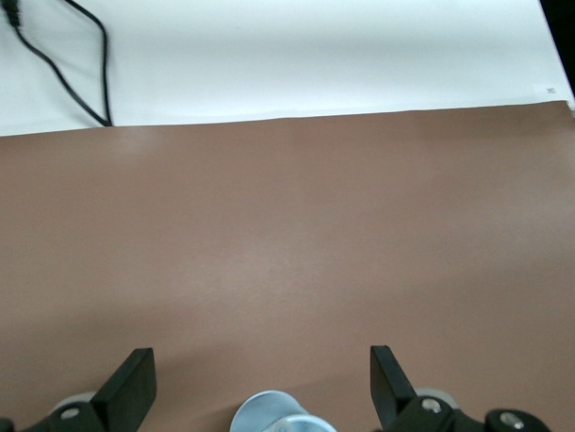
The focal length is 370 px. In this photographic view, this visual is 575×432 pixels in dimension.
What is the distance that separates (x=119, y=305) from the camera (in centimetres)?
36.3

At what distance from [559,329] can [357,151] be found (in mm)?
378

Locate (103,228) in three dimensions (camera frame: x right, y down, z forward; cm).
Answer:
(-19.1, 1.3, 37.5)

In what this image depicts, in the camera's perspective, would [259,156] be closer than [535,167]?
Yes

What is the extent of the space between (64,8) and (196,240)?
311mm

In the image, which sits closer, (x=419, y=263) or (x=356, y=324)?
(x=356, y=324)

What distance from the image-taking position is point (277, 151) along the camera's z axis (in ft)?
1.47

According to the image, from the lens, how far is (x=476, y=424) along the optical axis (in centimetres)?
10.2

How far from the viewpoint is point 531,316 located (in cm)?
49.6

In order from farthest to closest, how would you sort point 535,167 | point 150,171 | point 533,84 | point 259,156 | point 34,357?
point 533,84 > point 535,167 > point 259,156 > point 150,171 > point 34,357

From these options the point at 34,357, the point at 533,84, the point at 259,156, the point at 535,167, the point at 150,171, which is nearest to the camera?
the point at 34,357

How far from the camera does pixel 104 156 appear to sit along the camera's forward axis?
39.1 cm

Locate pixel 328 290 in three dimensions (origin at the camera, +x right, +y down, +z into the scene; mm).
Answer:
(48, 87, 426)

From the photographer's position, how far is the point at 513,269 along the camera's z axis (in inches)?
19.89

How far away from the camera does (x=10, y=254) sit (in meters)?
0.35

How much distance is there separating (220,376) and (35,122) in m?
0.33

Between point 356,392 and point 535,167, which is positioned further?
point 535,167

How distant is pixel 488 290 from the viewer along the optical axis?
0.49 m

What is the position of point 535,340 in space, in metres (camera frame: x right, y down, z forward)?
(0.336, 0.169, 0.488)

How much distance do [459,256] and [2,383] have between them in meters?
0.52

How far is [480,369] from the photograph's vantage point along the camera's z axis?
0.46 m

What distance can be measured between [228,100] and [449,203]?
1.063 feet

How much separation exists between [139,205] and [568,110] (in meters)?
0.68
